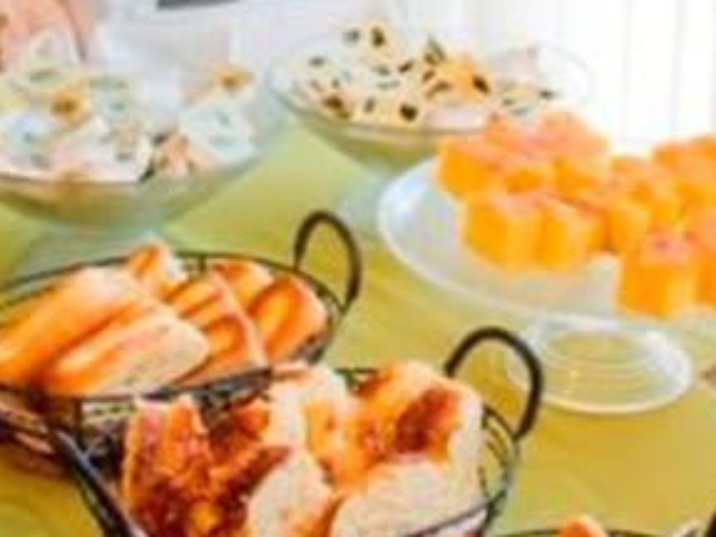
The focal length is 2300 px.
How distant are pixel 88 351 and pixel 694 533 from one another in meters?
0.34

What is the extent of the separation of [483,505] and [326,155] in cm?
67

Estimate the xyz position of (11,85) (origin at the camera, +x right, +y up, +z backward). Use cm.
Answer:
(-23, 12, -149)

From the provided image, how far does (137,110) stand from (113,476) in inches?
14.8

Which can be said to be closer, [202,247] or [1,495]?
[1,495]

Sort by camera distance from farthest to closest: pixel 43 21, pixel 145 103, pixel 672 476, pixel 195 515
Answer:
pixel 43 21 > pixel 145 103 > pixel 672 476 > pixel 195 515

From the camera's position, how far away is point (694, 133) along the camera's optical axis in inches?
69.4

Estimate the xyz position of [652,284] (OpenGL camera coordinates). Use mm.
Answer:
(153, -8, -1214)

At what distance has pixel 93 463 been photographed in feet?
3.68

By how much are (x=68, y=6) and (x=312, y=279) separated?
1.58 feet

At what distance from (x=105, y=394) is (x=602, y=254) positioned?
293 mm

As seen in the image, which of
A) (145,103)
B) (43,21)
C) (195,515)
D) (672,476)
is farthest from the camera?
(43,21)

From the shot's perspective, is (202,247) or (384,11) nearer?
(202,247)

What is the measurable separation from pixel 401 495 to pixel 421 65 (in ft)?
1.84

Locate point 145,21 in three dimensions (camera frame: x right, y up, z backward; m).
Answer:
(-0.16, 0.19, -1.75)

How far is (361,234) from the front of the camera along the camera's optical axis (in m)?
1.53

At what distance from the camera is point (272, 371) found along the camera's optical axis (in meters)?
1.17

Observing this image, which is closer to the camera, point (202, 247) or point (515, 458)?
point (515, 458)

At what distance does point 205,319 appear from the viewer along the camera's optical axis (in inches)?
48.1

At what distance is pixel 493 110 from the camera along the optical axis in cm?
150

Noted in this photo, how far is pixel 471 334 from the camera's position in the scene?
1.30 meters

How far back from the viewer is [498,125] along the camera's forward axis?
4.66 ft

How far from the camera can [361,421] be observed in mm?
1101
